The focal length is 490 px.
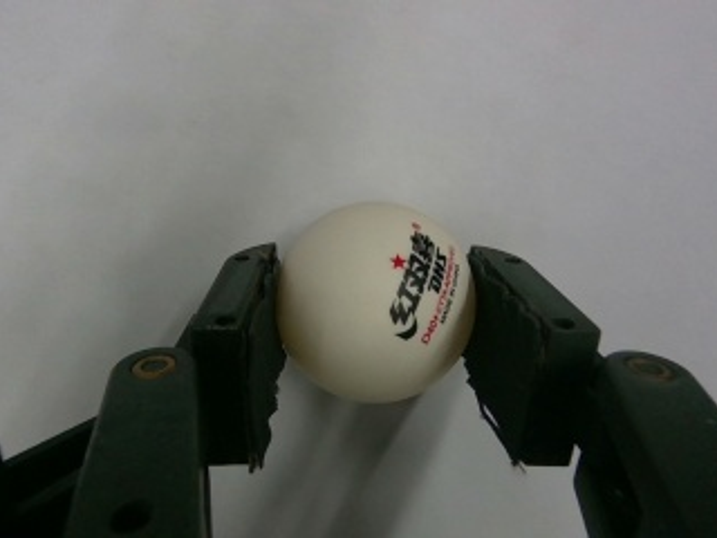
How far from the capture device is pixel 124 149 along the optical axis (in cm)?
12.2

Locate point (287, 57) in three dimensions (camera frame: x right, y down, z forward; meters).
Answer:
(-0.019, -0.057, 0.129)

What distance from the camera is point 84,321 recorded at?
0.12 m

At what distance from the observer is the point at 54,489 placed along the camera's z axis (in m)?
0.06

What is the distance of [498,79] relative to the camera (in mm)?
133

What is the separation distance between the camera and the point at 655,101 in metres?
0.14

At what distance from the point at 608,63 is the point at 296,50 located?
0.279ft

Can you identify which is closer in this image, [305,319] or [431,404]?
[305,319]

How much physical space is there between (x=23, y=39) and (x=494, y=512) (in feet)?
0.56

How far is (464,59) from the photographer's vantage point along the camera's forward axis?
0.437 feet

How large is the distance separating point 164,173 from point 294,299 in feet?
0.19

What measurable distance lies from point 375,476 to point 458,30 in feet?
0.39

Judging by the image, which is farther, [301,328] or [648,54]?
[648,54]

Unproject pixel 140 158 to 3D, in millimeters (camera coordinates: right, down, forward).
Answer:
(-57, -29, 122)

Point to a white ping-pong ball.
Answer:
[375, 301]

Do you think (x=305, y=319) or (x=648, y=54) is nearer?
(x=305, y=319)

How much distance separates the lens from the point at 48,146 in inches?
4.74

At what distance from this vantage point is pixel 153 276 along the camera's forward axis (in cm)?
12.0
